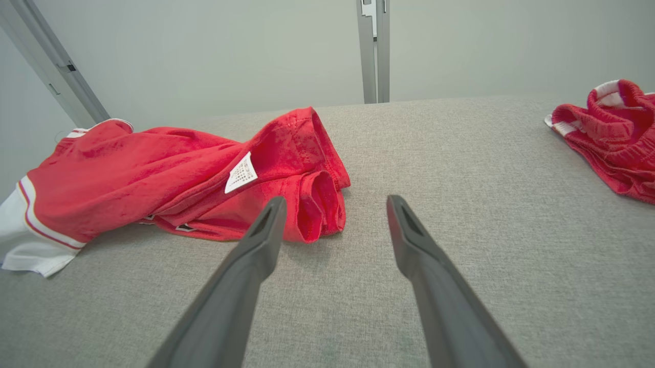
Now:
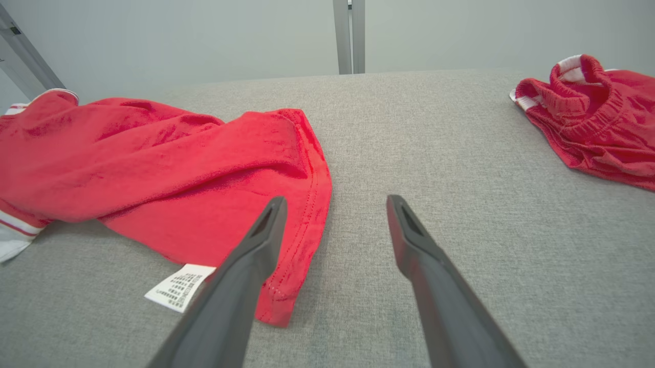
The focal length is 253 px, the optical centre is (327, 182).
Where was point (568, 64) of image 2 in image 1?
[605, 89]
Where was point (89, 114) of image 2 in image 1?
[139, 141]
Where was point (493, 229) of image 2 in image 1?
[544, 258]
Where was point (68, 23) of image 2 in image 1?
[117, 60]
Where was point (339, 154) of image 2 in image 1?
[376, 181]
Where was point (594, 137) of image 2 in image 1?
[642, 162]
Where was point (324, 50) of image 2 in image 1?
[350, 81]
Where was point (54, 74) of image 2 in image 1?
[104, 109]
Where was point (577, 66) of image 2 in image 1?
[615, 91]
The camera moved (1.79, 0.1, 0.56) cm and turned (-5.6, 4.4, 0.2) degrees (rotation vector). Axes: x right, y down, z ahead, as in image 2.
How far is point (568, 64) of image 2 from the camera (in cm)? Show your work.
In image 1: (605, 89)
Lens distortion: too large to triangulate
Depth ≈ 25.7 cm
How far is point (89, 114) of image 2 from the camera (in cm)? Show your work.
In image 1: (139, 141)
Lens distortion: too large to triangulate
Depth ≈ 25.3 cm
